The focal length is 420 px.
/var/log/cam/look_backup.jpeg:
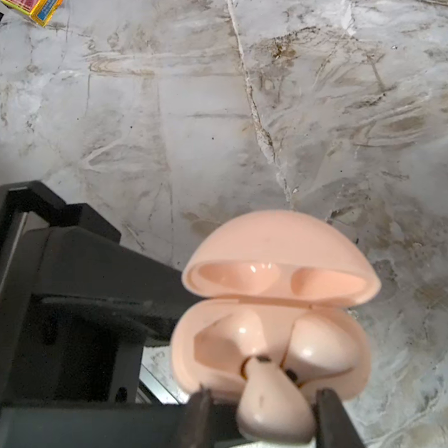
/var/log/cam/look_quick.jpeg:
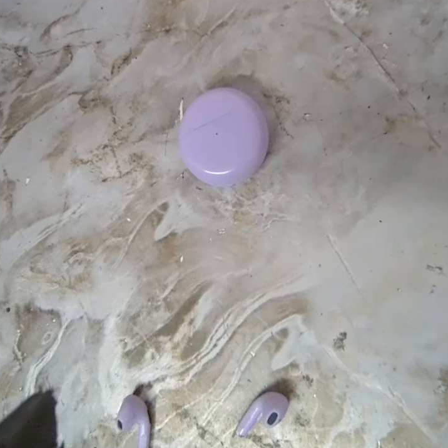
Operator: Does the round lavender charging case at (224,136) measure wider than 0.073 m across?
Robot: Nope
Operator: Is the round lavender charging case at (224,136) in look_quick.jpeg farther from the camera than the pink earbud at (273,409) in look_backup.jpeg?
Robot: Yep
